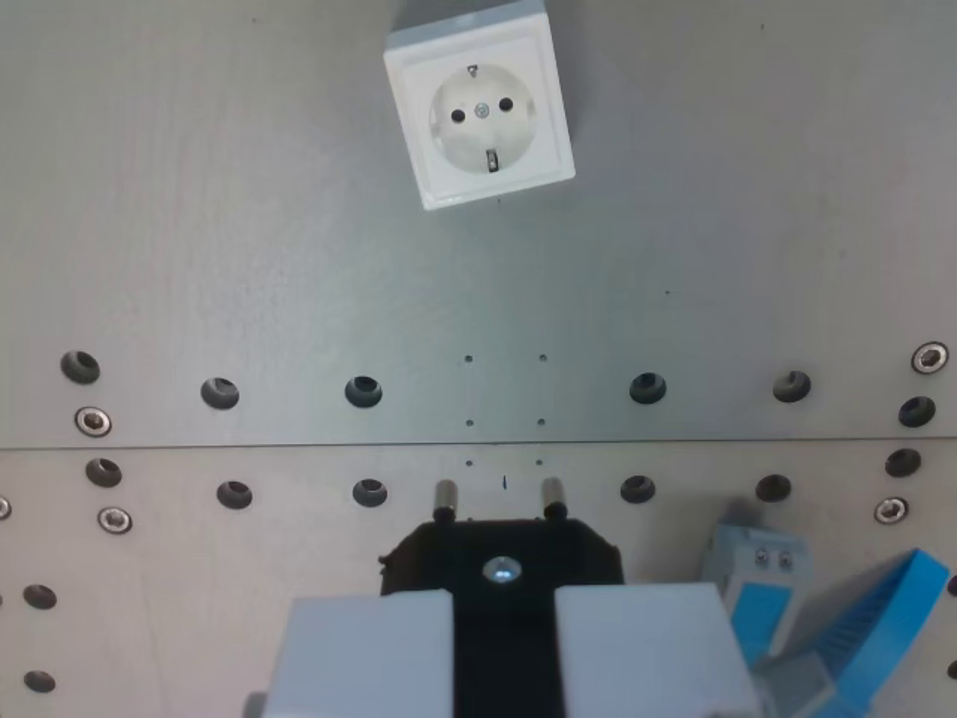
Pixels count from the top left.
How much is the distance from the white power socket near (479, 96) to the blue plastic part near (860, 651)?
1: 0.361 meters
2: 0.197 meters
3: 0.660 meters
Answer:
1
